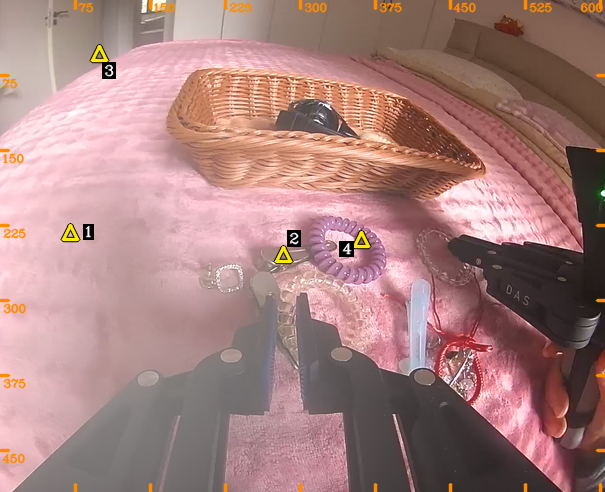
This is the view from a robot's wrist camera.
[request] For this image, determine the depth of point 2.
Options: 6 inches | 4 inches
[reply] 6 inches
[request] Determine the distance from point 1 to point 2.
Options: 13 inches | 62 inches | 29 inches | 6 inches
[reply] 6 inches
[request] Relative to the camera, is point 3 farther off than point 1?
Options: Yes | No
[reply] Yes
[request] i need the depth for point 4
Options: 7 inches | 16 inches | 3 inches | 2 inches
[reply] 7 inches
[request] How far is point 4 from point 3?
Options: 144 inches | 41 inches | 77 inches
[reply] 144 inches
